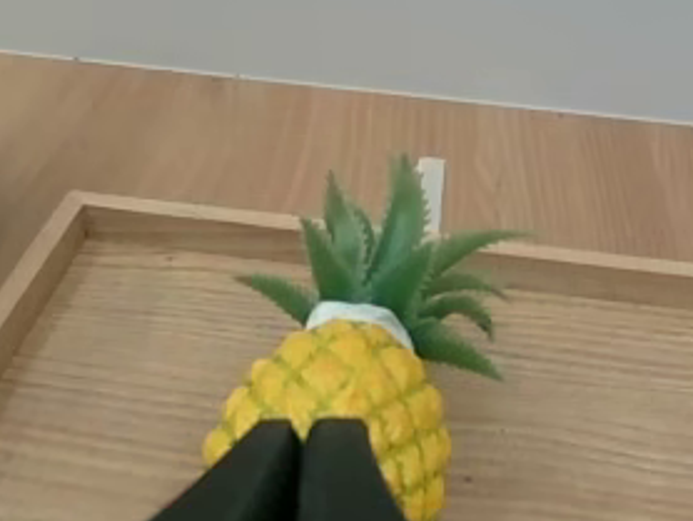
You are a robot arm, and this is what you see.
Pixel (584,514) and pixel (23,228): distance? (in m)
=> 0.236 meters
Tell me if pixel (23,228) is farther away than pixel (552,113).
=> no
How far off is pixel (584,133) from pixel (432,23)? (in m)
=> 0.091 meters
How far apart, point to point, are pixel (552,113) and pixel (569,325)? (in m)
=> 0.174 meters
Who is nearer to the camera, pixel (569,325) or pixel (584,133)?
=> pixel (569,325)
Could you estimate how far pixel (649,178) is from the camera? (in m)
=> 0.430 meters
